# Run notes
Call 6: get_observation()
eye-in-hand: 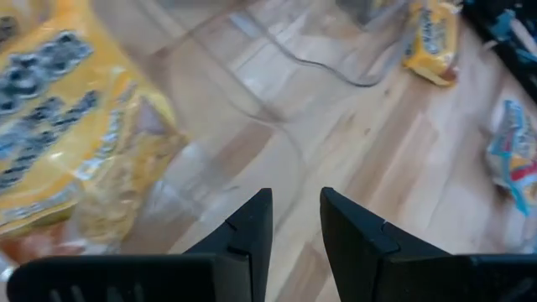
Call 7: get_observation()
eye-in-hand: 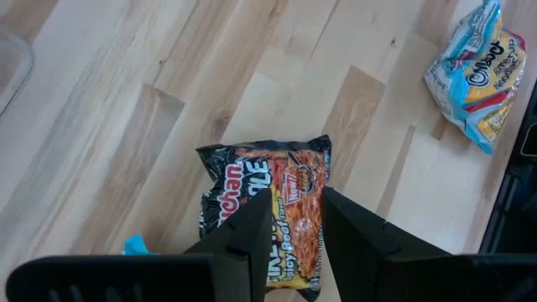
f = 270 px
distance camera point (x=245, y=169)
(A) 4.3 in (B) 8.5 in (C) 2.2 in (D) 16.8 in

B

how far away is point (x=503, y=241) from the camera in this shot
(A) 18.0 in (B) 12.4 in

B

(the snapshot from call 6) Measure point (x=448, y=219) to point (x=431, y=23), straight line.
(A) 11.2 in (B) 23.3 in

A

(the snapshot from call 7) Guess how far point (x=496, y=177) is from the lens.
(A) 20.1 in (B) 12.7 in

B

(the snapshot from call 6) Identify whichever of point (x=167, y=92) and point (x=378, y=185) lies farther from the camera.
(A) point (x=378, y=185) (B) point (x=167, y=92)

A

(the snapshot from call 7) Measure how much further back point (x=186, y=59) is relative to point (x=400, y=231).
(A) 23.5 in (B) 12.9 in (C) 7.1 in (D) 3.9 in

C

